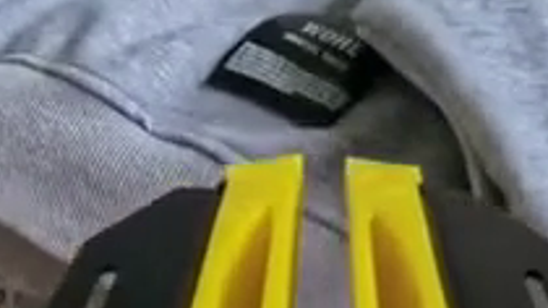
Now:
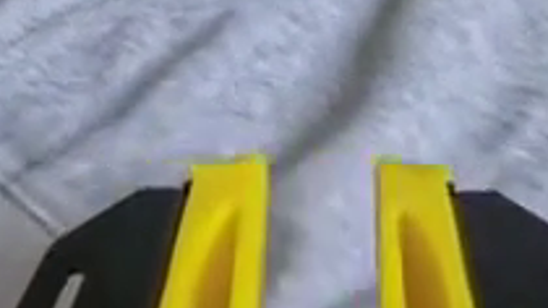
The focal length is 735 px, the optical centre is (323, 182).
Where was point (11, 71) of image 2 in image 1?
out of view
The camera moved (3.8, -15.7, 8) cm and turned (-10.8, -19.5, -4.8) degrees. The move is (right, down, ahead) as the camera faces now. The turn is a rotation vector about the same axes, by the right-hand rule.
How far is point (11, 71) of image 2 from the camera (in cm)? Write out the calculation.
In image 1: out of view, so can't triangulate
Estimated depth ~ 31.1 cm
